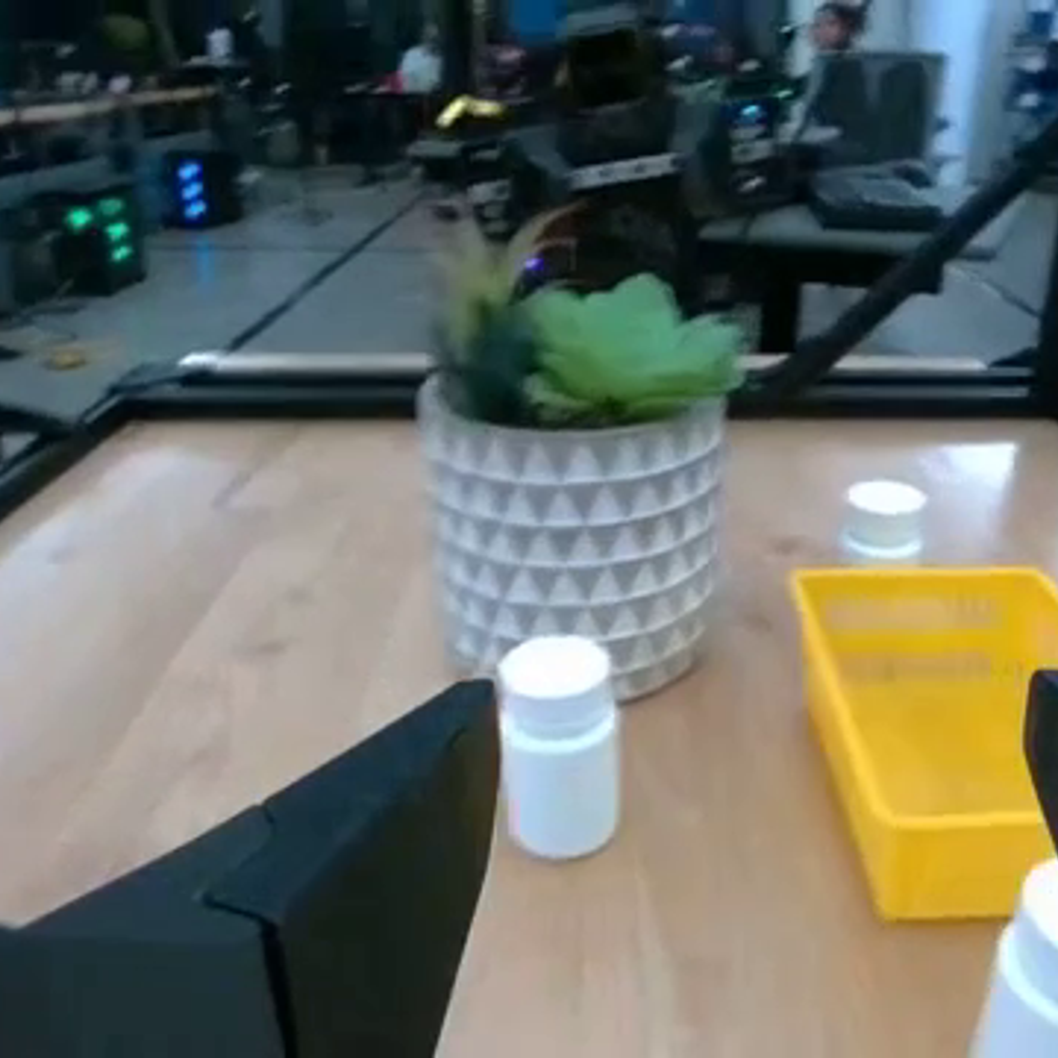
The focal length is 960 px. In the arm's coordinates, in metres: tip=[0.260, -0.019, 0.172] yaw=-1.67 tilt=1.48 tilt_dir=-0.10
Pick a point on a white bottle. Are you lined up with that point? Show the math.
White bottle: pixel (553, 674)
Where the gripper would land if lowered straight down: below the image
Gap right in the image ≈ -0.046 m
Gap up in the image ≈ 0.176 m
Image right, in the arm's axes = (cos(yaw), sin(yaw)) = (cos(-1.67), sin(-1.67)) = (-0.099, -0.995)
Image up, in the arm's axes = (-sin(yaw), cos(yaw)) = (0.995, -0.099)
Move = gap right · image right + gap up · image up = -0.046 · (-0.099, -0.995) + 0.176 · (0.995, -0.099) = (0.180, 0.028) m
Target = tip + move = (0.260, -0.019) + (0.180, 0.028) = (0.440, 0.009) m
Distance to move = √(0.180² + 0.028²) = 0.182 m
Lined up (within 0.02 m)? 0.182 ≥ 0.02, so no
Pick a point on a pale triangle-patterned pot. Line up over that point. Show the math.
Pale triangle-patterned pot: pixel (574, 509)
Where the gripper would land if lowered straight down: below the image
Gap right in the image ≈ -0.045 m
Gap up in the image ≈ 0.250 m
Image right, in the arm's axes = (cos(yaw), sin(yaw)) = (cos(-1.67), sin(-1.67)) = (-0.099, -0.995)
Image up, in the arm's axes = (-sin(yaw), cos(yaw)) = (0.995, -0.099)
Move = gap right · image right + gap up · image up = -0.045 · (-0.099, -0.995) + 0.250 · (0.995, -0.099) = (0.253, 0.020) m
Target = tip + move = (0.260, -0.019) + (0.253, 0.020) = (0.513, 0.001) m
Distance to move = √(0.253² + 0.020²) = 0.254 m
Lined up to begin with (within 0.02 m)? 0.254 ≥ 0.02, so no
